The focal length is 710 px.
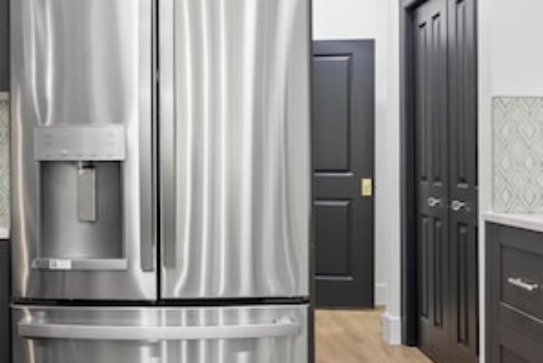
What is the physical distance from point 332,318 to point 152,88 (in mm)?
3663

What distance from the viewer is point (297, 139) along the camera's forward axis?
2.24 m

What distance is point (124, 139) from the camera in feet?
7.08

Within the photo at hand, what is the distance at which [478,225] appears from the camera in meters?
3.52

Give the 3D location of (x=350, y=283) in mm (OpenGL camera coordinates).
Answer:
(626, -818, -5846)

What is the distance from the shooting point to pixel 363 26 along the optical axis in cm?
583

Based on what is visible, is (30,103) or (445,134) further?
(445,134)

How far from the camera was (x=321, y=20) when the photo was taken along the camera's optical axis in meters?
5.79

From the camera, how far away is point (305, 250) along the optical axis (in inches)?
89.1

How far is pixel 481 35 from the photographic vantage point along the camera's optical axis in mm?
3163

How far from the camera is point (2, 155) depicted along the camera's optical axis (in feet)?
9.39

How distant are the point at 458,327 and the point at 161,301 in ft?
7.13

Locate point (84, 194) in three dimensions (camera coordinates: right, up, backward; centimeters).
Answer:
(-59, -4, -218)

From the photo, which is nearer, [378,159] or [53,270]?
[53,270]

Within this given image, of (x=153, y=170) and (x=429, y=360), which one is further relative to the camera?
(x=429, y=360)

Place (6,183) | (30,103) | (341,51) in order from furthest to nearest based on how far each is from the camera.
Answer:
(341,51), (6,183), (30,103)

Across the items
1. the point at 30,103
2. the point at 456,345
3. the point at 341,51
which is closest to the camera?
the point at 30,103

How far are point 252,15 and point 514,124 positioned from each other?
56.1 inches

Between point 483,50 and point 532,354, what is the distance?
1272 mm

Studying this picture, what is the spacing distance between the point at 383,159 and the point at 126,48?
3761mm

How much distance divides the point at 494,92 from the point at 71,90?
182 cm

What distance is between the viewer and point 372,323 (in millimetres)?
5340

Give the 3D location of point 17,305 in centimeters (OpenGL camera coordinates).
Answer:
(-81, -40, -220)
